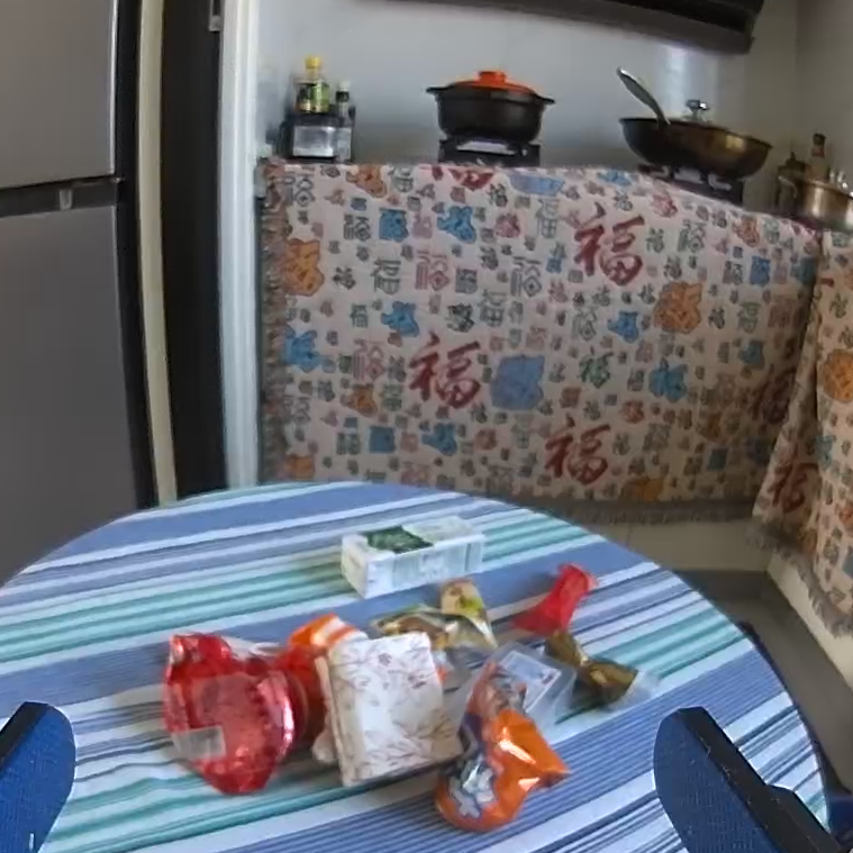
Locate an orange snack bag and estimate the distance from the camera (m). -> (x=497, y=771), 0.324m
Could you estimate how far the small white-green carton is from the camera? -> 0.541m
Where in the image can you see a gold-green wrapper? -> (x=600, y=675)
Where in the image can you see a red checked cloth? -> Can't see any red checked cloth
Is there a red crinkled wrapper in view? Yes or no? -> Yes
